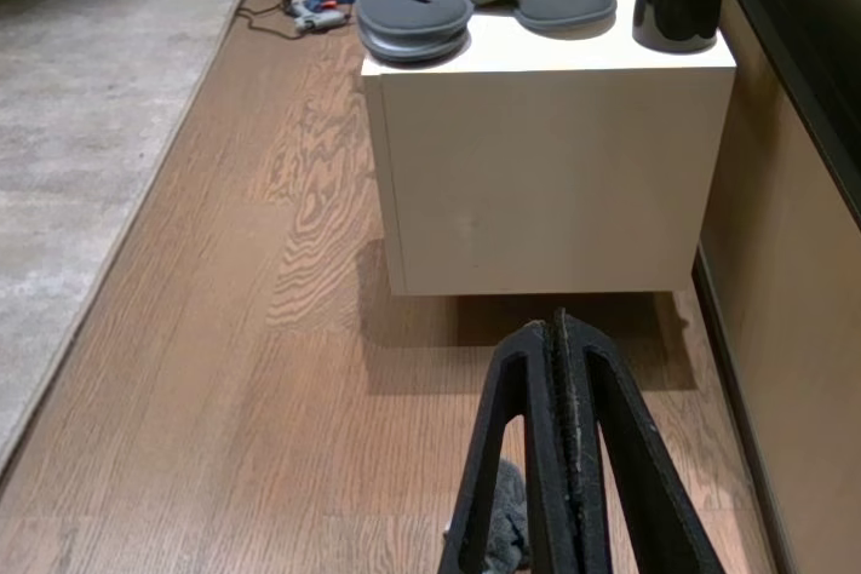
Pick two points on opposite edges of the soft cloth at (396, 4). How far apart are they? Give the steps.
Real span ~ 11.8 cm
Opposite edges: (356, 6), (469, 2)
Apparent span = sqrt((469 - 356)**2 + (6 - 2)**2) = 113 px
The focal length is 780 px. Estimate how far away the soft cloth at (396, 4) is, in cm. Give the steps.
Depth = focal length * real span / apparent span = 780 * 11.8 / 113 = 81.5 cm
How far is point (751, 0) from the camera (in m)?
0.884
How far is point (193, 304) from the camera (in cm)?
115.0
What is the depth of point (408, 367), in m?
1.061
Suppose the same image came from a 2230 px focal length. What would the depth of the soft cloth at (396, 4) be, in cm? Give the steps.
Depth = focal length * real span / apparent span = 2230 * 11.8 / 113 = 232.9 cm
